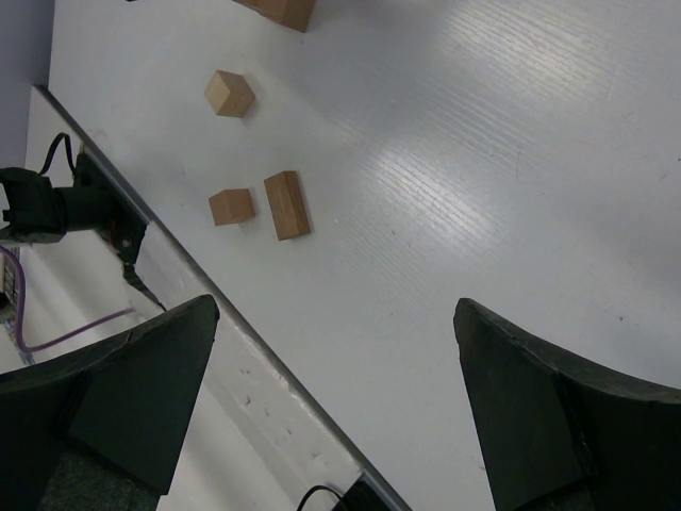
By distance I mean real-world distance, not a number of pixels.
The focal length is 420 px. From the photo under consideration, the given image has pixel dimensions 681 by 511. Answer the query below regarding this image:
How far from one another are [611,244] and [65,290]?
889 millimetres

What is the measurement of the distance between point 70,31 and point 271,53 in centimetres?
43.2

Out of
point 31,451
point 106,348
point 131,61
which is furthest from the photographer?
point 131,61

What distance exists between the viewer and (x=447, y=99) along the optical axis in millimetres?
290

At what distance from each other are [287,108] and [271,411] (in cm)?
31.5

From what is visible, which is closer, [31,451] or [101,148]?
[31,451]

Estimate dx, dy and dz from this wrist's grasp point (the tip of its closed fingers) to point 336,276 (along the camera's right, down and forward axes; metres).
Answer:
(-0.006, 0.002, 0.226)

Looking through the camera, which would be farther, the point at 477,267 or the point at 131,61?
the point at 131,61

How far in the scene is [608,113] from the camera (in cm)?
23.6

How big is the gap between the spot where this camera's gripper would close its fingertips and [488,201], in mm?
176

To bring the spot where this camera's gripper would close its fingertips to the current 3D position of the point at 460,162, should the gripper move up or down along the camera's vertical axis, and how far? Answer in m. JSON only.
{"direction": "up", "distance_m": 0.082}

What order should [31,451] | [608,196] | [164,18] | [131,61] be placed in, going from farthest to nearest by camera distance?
[131,61]
[164,18]
[608,196]
[31,451]

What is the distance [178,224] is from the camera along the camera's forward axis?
516 mm

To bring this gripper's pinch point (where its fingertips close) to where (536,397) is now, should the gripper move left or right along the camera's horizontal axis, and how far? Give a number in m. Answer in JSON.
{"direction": "right", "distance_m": 0.043}

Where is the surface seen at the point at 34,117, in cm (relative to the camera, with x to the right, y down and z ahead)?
(-54.9, -23.7, 72.0)

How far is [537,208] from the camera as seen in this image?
0.27m

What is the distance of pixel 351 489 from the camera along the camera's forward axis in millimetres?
401

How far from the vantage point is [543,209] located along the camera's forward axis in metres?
0.26

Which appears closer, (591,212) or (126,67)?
(591,212)

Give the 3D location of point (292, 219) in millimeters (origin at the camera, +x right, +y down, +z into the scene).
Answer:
(-52, -30, 379)

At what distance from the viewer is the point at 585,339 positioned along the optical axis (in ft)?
0.86

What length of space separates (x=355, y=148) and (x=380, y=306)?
5.20 inches

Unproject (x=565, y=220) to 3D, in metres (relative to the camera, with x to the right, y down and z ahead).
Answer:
(0.134, -0.020, 0.258)

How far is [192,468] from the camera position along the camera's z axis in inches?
23.95

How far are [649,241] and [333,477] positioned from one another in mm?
346

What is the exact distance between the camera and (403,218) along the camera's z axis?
0.33 m
